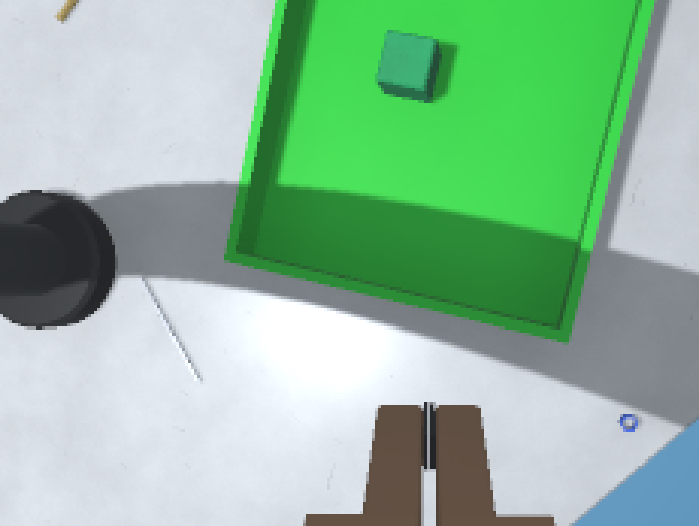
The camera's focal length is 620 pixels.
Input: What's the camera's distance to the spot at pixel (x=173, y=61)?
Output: 0.429 m
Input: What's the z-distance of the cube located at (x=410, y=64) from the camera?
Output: 0.356 m
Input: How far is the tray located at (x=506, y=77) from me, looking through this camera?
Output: 0.369 m
